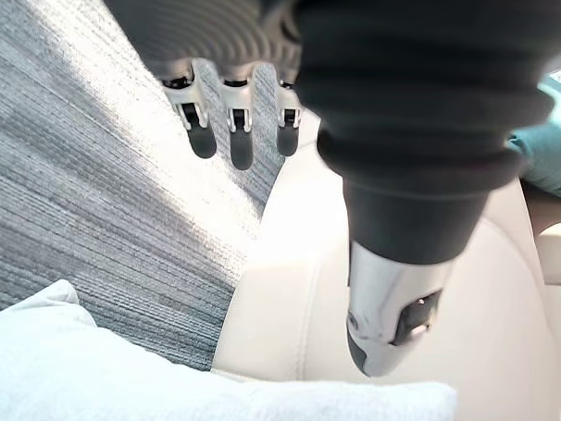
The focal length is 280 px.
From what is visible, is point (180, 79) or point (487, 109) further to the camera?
point (180, 79)

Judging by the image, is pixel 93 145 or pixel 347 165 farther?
pixel 93 145

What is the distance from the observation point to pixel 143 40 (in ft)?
0.265

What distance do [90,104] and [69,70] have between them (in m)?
0.056

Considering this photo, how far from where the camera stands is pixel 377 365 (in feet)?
0.304

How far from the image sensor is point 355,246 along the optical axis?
0.075 m

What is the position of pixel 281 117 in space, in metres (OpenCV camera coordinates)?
(0.001, -0.055, 0.169)

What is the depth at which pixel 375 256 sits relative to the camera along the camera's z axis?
0.071m

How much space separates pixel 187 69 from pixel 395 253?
0.368 ft

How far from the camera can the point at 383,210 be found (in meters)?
0.062

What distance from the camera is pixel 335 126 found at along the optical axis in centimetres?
5.8

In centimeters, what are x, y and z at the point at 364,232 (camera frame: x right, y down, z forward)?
(2.1, 0.6, 6.9)

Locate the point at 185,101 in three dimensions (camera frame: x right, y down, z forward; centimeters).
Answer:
(-4.8, -5.5, 14.4)

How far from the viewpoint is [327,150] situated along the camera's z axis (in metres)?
0.062

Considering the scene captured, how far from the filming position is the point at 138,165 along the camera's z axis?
1.739 feet

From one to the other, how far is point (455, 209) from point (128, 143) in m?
0.574

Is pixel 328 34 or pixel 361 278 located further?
pixel 361 278

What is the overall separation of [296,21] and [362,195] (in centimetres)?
3.7

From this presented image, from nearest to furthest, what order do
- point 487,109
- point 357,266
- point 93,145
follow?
point 487,109
point 357,266
point 93,145

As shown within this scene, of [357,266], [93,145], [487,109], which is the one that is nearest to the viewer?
[487,109]

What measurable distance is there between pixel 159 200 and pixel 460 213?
1.823 ft

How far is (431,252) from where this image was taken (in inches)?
2.61

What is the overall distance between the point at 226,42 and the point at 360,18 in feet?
0.133
